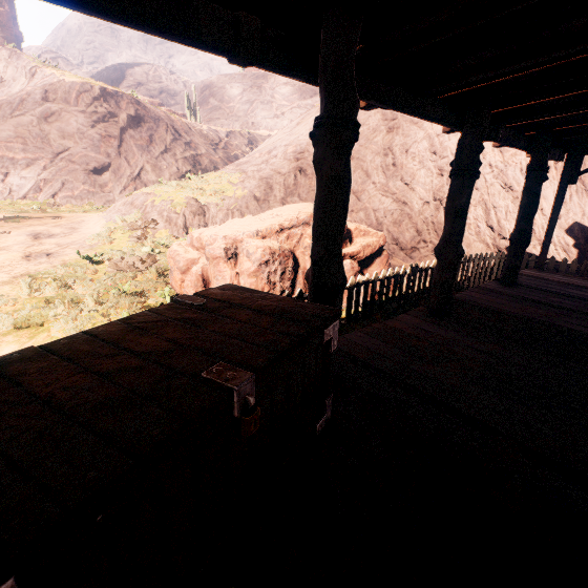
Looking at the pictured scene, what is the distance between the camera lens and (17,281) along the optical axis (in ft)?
27.3

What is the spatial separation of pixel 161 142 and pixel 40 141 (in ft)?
28.6

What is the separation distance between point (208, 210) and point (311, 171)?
16.2 ft

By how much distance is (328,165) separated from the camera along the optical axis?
250 cm

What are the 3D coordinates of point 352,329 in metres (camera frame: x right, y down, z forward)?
(1.09, 0.66, 6.22)

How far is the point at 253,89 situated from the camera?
54.6 meters

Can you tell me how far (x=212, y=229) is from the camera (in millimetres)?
7285

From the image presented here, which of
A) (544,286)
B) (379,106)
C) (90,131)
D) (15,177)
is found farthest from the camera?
(90,131)

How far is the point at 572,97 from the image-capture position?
3868 millimetres

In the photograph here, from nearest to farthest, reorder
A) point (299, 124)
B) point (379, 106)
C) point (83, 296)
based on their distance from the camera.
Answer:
1. point (379, 106)
2. point (83, 296)
3. point (299, 124)

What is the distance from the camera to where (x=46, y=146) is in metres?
25.6

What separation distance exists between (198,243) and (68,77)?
110 feet

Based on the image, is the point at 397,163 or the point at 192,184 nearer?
the point at 397,163

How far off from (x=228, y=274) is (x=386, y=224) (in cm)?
791

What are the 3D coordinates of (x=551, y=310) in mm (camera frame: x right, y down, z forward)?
(3927, 254, 4952)

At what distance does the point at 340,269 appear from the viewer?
2.75m

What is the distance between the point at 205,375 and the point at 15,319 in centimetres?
631

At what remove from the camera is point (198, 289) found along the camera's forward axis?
22.2 feet

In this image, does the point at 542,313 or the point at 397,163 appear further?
the point at 397,163

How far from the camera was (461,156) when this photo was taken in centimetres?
398

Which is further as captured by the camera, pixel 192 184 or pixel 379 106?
pixel 192 184

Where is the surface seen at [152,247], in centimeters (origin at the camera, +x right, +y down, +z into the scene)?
(-517, -170, 1256)

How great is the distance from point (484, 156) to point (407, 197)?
129 inches
